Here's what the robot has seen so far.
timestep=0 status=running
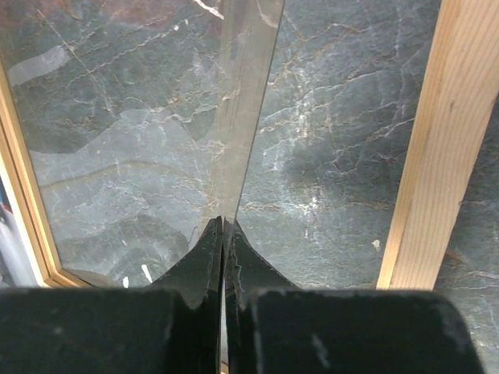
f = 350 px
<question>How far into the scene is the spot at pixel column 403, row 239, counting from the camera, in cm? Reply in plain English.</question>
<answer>Maybe 14.1 cm.</answer>
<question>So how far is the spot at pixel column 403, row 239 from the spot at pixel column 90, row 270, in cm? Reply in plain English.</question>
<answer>Close to 28.1 cm.</answer>
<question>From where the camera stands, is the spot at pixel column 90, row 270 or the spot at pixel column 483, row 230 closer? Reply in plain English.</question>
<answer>Should be the spot at pixel column 483, row 230.</answer>
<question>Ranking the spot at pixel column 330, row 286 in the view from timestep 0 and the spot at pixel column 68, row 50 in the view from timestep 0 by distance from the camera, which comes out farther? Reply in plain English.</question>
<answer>The spot at pixel column 68, row 50 in the view from timestep 0 lies farther out.</answer>
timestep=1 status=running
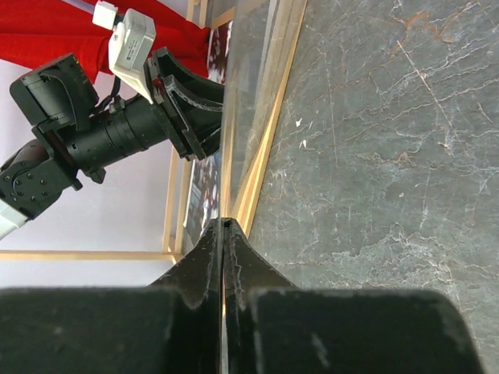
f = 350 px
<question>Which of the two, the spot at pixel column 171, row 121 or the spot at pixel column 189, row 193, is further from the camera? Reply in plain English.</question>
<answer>Probably the spot at pixel column 189, row 193.</answer>
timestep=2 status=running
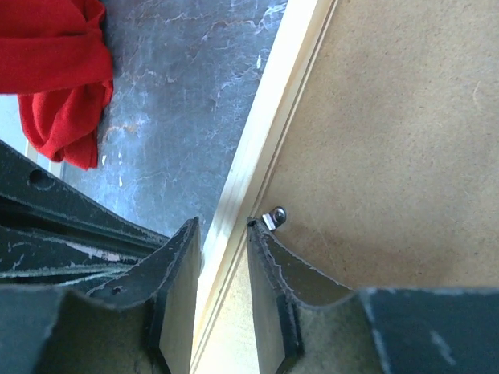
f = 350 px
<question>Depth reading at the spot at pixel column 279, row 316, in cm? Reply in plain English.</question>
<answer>The depth is 6.1 cm.</answer>
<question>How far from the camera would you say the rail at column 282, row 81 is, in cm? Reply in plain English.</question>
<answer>About 13.4 cm.</answer>
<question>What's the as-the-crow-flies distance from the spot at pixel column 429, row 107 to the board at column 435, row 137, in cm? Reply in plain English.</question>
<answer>My estimate is 0.9 cm.</answer>
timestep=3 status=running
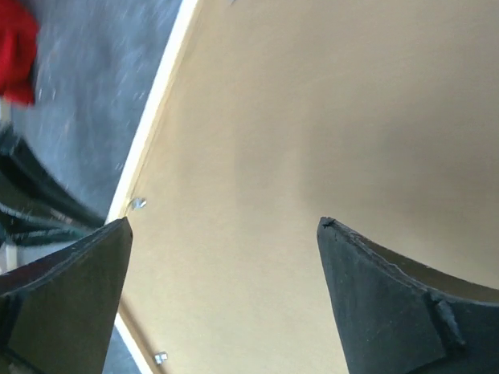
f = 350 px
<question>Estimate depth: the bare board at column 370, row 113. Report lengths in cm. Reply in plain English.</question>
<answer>Approximately 18.4 cm.</answer>
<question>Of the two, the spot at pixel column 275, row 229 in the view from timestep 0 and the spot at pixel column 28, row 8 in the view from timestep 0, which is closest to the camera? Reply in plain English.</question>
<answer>The spot at pixel column 275, row 229 in the view from timestep 0 is nearer.</answer>
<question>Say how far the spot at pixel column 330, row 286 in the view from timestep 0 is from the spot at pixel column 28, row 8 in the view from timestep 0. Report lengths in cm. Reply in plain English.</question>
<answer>Estimated: 25.3 cm.</answer>
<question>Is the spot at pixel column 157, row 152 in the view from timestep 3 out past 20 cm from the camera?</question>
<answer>yes</answer>
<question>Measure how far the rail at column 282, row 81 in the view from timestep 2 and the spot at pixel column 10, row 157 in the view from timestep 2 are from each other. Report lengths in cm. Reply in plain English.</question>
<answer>I get 10.6 cm.</answer>
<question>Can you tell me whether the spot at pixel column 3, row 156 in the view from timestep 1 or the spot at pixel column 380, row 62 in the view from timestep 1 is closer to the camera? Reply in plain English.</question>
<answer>The spot at pixel column 380, row 62 in the view from timestep 1 sits closer.</answer>
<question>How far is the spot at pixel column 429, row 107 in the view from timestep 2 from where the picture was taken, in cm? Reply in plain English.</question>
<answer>That's 10.4 cm.</answer>
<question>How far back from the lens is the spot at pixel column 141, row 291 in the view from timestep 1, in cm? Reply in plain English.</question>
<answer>3.3 cm, roughly.</answer>
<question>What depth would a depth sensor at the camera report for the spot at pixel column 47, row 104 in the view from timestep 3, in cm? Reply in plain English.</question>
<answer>Close to 45.0 cm.</answer>
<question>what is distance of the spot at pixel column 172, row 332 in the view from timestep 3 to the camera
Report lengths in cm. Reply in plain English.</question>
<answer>The spot at pixel column 172, row 332 in the view from timestep 3 sits about 30.7 cm away.</answer>
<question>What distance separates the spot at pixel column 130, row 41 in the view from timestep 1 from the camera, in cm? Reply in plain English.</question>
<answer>That's 28.5 cm.</answer>
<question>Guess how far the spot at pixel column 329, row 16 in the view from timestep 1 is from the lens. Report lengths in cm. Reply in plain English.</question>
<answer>Maybe 29.6 cm.</answer>
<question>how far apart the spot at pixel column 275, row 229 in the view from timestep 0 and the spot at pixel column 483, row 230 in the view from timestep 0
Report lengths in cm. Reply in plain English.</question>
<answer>~8.9 cm</answer>
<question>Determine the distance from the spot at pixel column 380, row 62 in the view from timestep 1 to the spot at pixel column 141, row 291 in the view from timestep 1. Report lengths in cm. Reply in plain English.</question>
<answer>They're about 24.3 cm apart.</answer>
